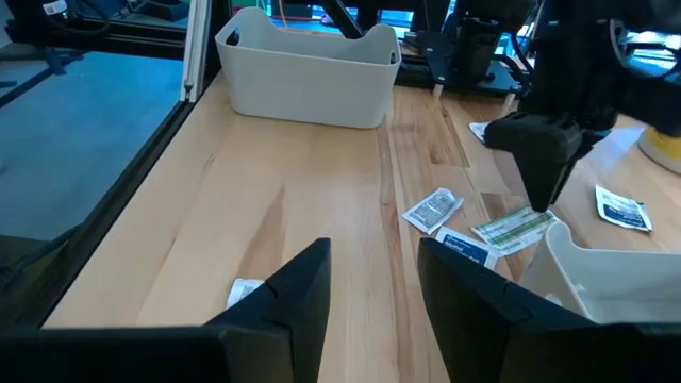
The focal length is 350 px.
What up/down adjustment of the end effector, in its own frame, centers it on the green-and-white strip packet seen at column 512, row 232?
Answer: It's 8.8 centimetres down.
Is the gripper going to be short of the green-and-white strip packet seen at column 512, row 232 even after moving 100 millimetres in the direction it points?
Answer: yes
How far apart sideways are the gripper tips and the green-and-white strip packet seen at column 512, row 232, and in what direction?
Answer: 13.7 centimetres right, roughly.
